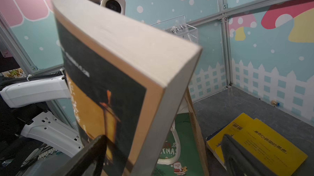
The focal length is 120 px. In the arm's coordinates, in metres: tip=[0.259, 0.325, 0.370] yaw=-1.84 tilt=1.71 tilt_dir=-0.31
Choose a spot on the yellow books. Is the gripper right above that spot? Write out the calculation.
Yellow books: at (263, 143)
Going straight down, the gripper lands at: (165, 143)
Gap right in the picture ≈ 0.243 m
Gap up in the picture ≈ 0.216 m
Picture right, in the arm's axes = (cos(yaw), sin(yaw)) = (cos(-1.84), sin(-1.84)) = (-0.266, -0.964)
Picture up, in the arm's axes = (-sin(yaw), cos(yaw)) = (0.964, -0.266)
Move = gap right × picture right + gap up × picture up = 0.243 × (-0.266, -0.964) + 0.216 × (0.964, -0.266) = (0.144, -0.292) m
Target = tip + move = (0.259, 0.325) + (0.144, -0.292) = (0.403, 0.033) m
Distance to move = √(0.144² + (-0.292)²) = 0.326 m
Lined up (within 0.02 m)? 0.326 ≥ 0.02, so no
